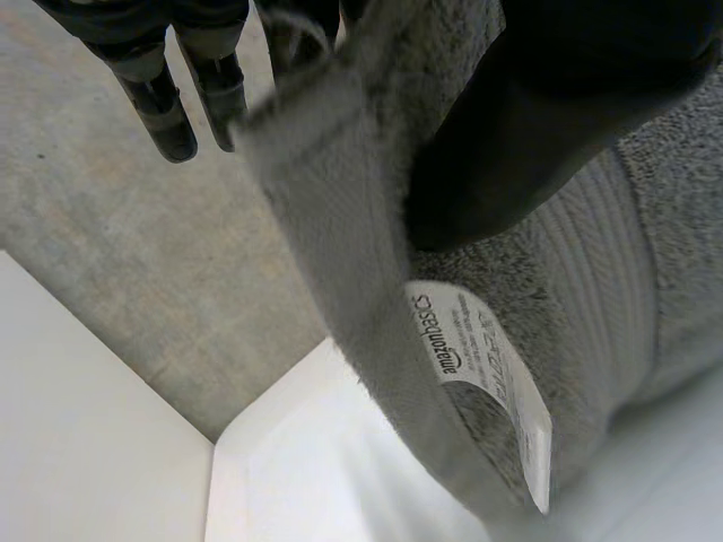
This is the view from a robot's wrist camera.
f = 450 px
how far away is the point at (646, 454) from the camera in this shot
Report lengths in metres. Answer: 0.251 metres
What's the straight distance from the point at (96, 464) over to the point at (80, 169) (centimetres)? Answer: 39.7 centimetres
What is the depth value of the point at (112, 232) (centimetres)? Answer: 63.7 centimetres
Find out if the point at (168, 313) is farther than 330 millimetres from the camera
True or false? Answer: true
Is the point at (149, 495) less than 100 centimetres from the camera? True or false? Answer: true
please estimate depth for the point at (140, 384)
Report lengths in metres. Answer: 0.651 metres
